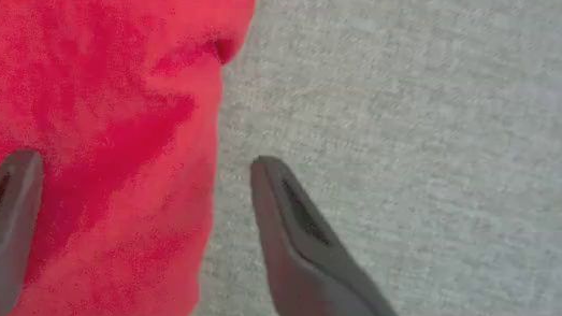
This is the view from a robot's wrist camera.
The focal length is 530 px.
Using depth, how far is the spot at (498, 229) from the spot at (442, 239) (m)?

0.013 m

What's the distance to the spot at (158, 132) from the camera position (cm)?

10.2 cm

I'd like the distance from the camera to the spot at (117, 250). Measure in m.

0.102 m

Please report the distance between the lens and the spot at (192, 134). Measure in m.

0.103 m

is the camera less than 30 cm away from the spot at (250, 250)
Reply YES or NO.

YES

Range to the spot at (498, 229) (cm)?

14.5 cm

